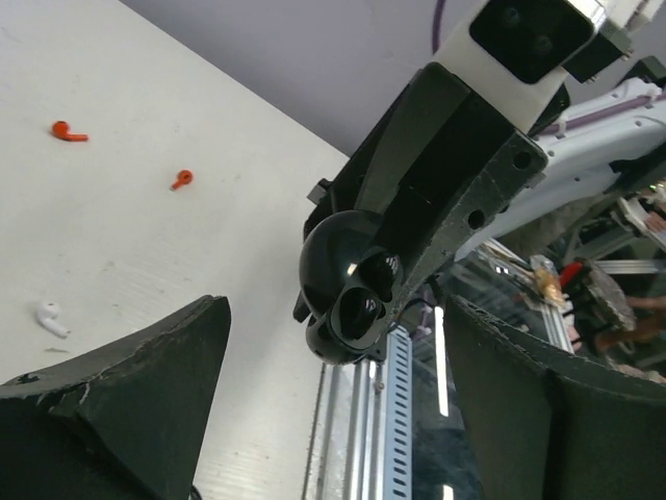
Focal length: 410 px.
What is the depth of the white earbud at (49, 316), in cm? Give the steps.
Physical size ≈ 2.7 cm
Opposite edges: (44, 303), (57, 335)
Apparent size = √((57 - 44)² + (335 - 303)²) = 35 px
Depth = focal length · physical size / apparent size = 410 · 2.7 / 35 = 31.6 cm
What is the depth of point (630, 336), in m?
2.566
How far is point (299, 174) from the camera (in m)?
0.607
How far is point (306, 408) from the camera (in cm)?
41.0
